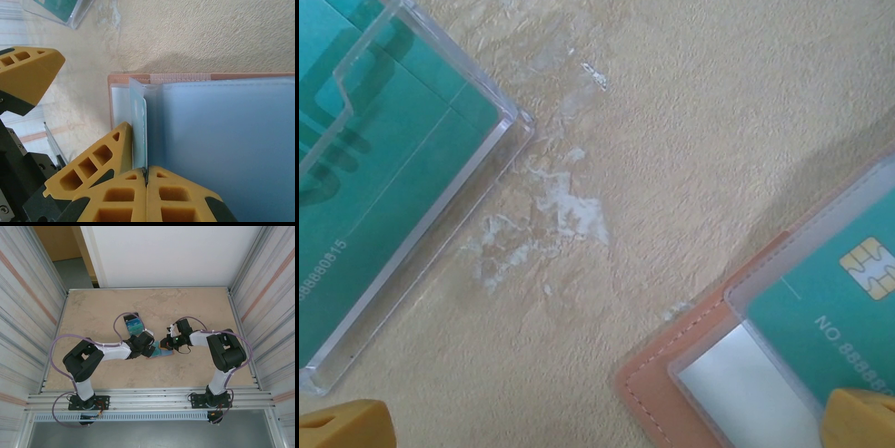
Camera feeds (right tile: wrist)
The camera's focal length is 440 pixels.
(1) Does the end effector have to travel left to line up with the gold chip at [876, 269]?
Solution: no
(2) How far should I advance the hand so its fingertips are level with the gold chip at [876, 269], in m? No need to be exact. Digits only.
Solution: 0.01
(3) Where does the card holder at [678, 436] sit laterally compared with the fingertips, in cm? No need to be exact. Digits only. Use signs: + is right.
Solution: +2
